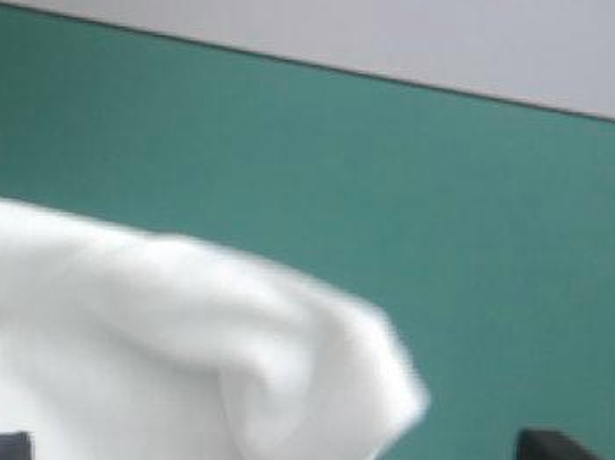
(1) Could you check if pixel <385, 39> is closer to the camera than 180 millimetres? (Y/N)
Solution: N
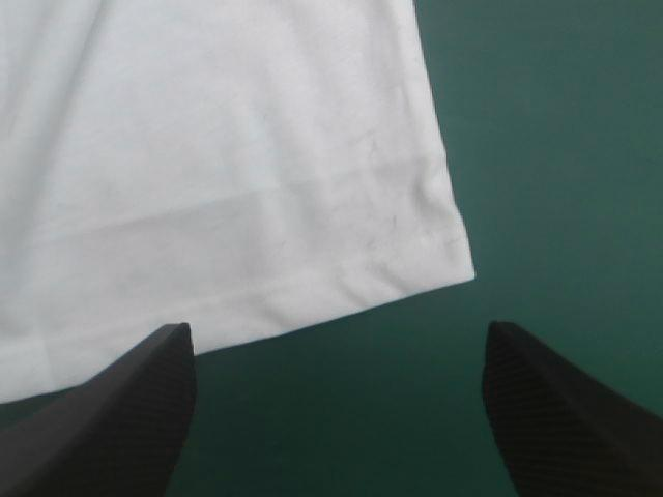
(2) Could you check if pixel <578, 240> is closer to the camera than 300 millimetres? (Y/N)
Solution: Y
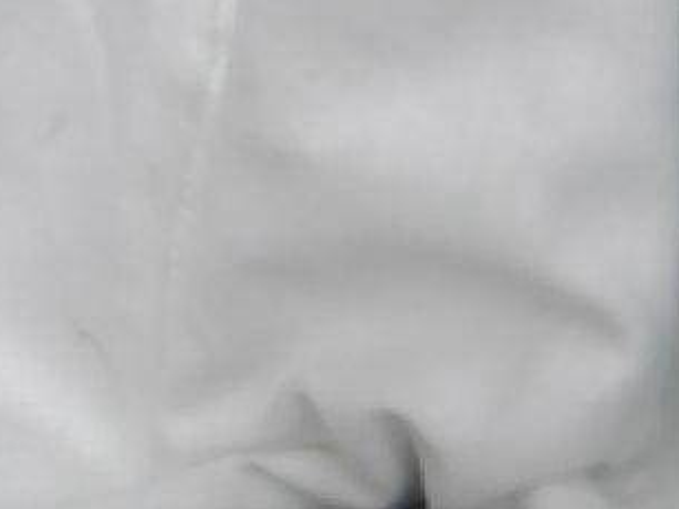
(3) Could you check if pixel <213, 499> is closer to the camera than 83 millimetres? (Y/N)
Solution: N
